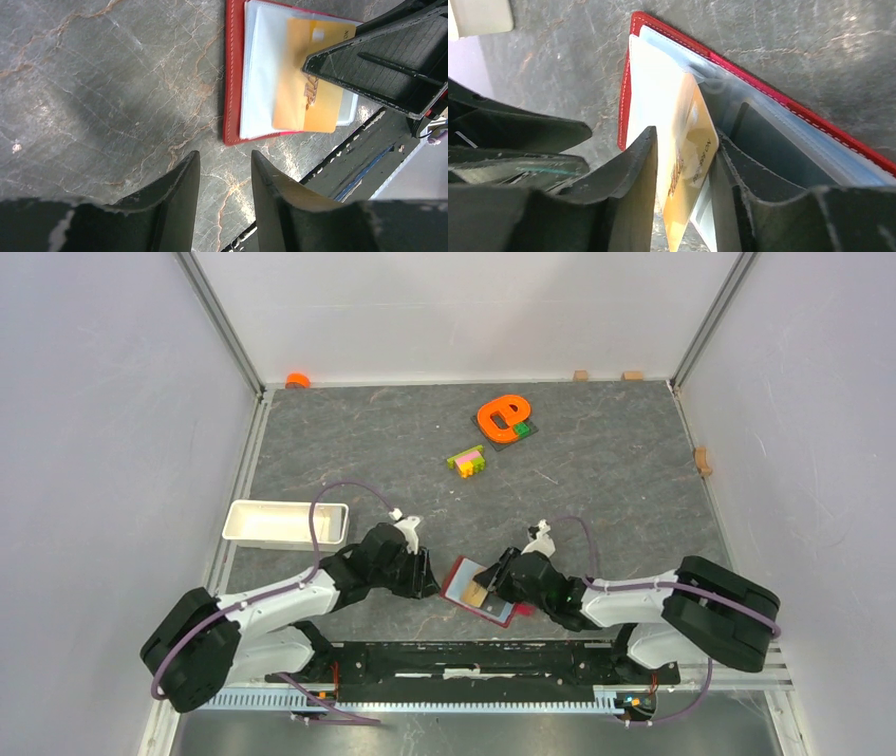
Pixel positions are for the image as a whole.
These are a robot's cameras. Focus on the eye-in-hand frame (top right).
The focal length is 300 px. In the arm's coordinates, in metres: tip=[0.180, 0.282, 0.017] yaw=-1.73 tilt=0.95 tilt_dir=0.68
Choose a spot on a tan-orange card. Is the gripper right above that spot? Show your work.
Tan-orange card: at (697, 139)
Where the gripper would land: (683, 132)
Error right in the image ≈ 0.017 m
Error up in the image ≈ 0.005 m (as if seen from straight overhead; perspective puts the point's pixel below the landing spot)
Image right, in the arm's axes = (cos(yaw), sin(yaw)) = (cos(-1.73), sin(-1.73)) = (-0.159, -0.987)
Image up, in the arm's axes = (-sin(yaw), cos(yaw)) = (0.987, -0.159)
Move = error right * image right + error up * image up = 0.017 * (-0.159, -0.987) + 0.005 * (0.987, -0.159) = (0.002, -0.018) m
New position = tip + move = (0.180, 0.282) + (0.002, -0.018) = (0.182, 0.264) m
Length of the move = sqrt(0.002^2 + (-0.018)^2) = 0.018 m
Lined up (within 0.02 m)? 0.018 < 0.02, so yes
